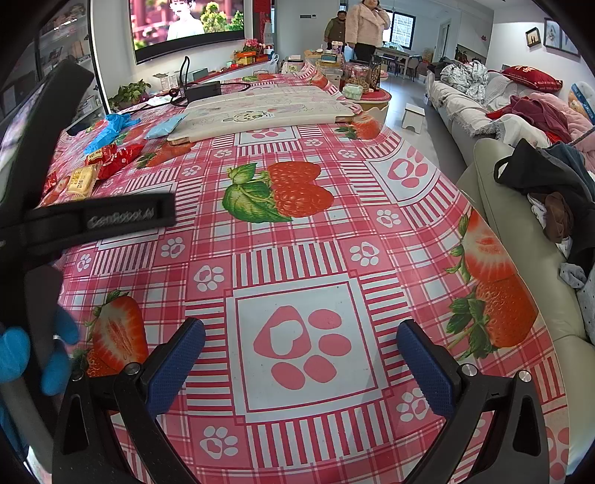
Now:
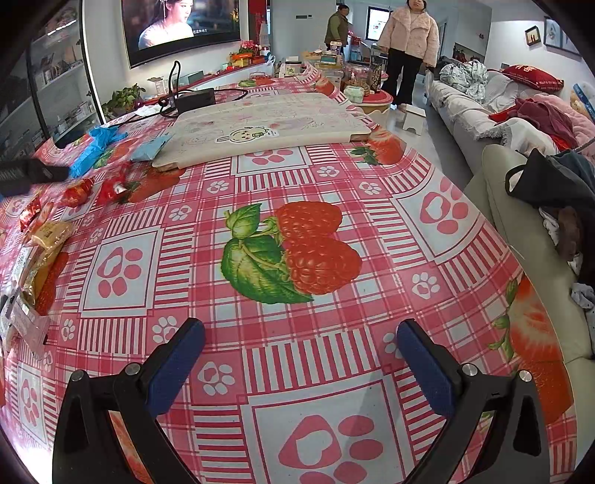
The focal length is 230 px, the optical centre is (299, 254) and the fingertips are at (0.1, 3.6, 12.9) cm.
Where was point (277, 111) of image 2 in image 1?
[275, 99]
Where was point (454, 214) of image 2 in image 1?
[416, 173]
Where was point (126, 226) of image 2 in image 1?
[144, 182]
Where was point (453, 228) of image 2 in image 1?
[415, 183]
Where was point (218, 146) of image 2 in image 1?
[224, 125]
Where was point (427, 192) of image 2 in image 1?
[396, 158]
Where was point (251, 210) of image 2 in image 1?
[249, 166]
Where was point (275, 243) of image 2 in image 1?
[265, 186]
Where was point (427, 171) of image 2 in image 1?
[397, 144]
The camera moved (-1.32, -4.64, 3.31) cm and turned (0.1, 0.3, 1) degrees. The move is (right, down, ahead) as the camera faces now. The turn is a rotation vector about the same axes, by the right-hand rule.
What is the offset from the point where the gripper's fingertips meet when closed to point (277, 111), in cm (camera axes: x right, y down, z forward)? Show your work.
Same point in image 1: (275, 99)
Lens distortion: too large to triangulate
Depth ≈ 26.5 cm
Right of the camera ≈ -3.0 cm
Down from the camera ≈ -19.3 cm
Offset = (right, down, depth) - fingertips = (-3.0, -19.3, 26.5) - (0.1, 3.6, 12.9) = (-3.1, -22.9, 13.6) cm
Is that point where the fingertips would close? no
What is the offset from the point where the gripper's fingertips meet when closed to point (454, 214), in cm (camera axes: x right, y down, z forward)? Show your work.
Same point in image 1: (416, 173)
Lens distortion: too large to triangulate
Depth ≈ 13.8 cm
Right of the camera ≈ 11.3 cm
Down from the camera ≈ -2.9 cm
Offset = (right, down, depth) - fingertips = (11.3, -2.9, 13.8) - (0.1, 3.6, 12.9) = (11.2, -6.5, 0.9) cm
Is that point where the fingertips would close? no
